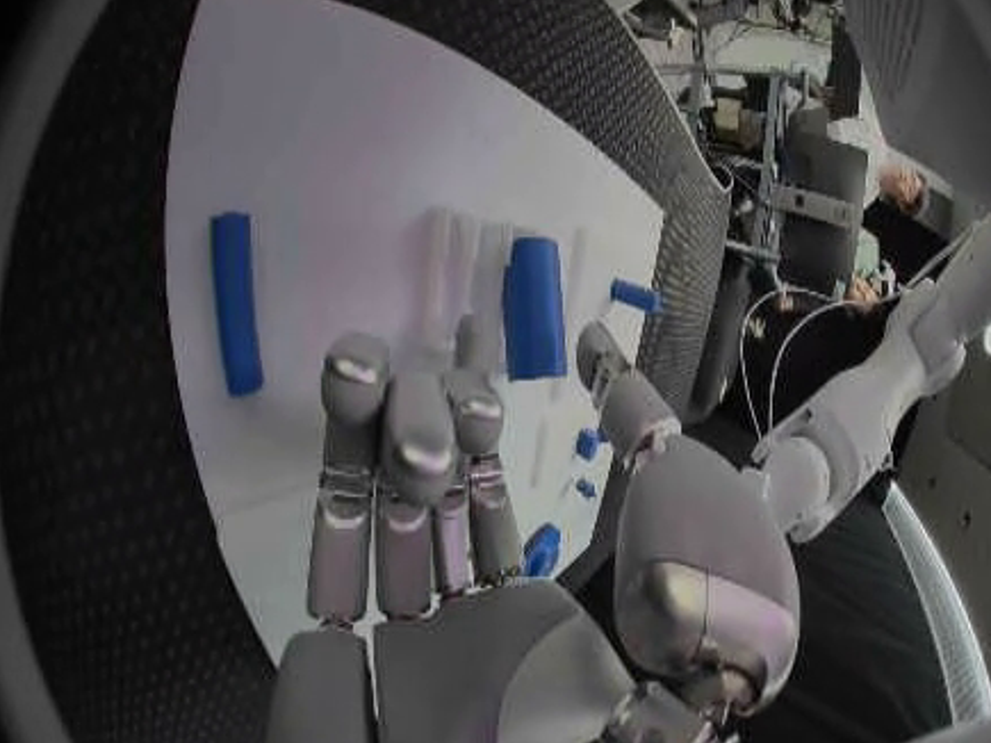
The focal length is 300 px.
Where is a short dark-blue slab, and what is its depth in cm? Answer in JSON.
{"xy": [534, 306], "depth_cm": 15.0}
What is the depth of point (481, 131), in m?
0.13
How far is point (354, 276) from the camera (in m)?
0.11
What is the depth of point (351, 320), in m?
0.12
